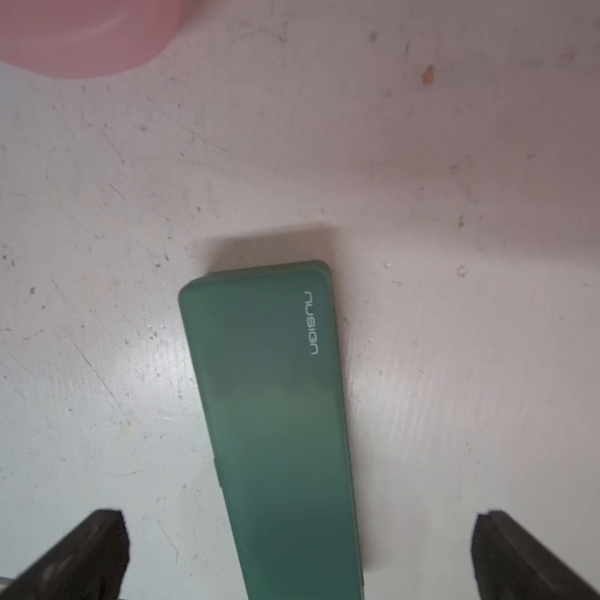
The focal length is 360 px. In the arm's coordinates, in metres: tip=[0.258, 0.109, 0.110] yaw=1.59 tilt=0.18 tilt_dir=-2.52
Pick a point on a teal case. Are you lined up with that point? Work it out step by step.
Teal case: pixel (259, 319)
Going straight down, the gripper lands at: (325, 387)
Error right in the picture ≈ -0.029 m
Error up in the picture ≈ 0.030 m
Picture right, in the arm's axes = (cos(yaw), sin(yaw)) = (cos(1.59), sin(1.59)) = (-0.019, 1.000)
Picture up, in the arm's axes = (-sin(yaw), cos(yaw)) = (-1.000, -0.019)
Move = error right × picture right + error up × picture up = -0.029 × (-0.019, 1.000) + 0.030 × (-1.000, -0.019) = (-0.029, -0.030) m
Goal = tip + move = (0.258, 0.109) + (-0.029, -0.030) = (0.229, 0.079) m
Length of the move = √((-0.029)² + (-0.030)²) = 0.042 m
Lined up (within 0.02 m)? 0.042 ≥ 0.02, so no
